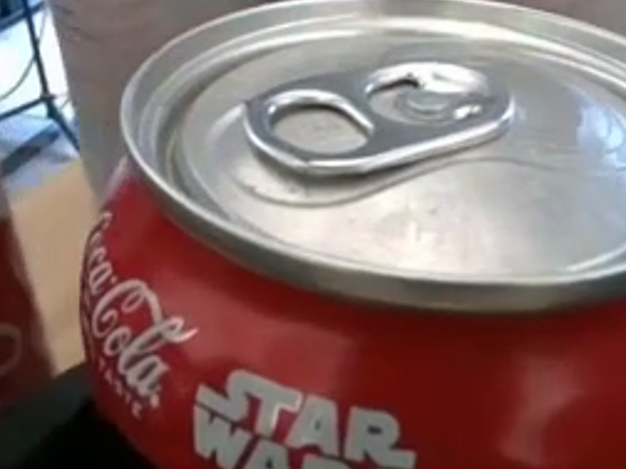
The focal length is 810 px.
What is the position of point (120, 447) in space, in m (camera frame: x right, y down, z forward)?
(-0.019, 0.021, 0.078)

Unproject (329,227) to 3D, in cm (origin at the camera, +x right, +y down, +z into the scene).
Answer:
(0.1, -0.1, 7.0)

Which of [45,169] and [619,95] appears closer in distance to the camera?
[619,95]

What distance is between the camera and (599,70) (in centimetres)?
9.0

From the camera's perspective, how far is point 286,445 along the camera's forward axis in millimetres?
67

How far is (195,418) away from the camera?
68 mm

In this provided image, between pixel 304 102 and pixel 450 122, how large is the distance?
15 mm

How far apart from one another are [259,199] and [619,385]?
3.5 cm

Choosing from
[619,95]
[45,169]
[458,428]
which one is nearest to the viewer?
[458,428]

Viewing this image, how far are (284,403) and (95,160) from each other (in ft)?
0.39

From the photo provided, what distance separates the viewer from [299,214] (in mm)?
72

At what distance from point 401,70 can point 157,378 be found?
4.2cm

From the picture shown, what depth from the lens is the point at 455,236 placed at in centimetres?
7.0

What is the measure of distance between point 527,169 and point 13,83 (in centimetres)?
260.3

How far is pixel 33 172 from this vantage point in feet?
6.83

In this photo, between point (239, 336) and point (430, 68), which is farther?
point (430, 68)

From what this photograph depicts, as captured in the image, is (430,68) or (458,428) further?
(430,68)

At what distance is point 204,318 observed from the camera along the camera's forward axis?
0.07m

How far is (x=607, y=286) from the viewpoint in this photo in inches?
2.58

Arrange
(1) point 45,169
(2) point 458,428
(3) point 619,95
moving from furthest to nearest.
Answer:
(1) point 45,169
(3) point 619,95
(2) point 458,428

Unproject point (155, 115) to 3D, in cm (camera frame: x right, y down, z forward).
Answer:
(-1.6, -1.2, 8.1)

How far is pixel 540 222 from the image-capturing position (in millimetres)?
71

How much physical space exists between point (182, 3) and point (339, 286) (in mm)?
93
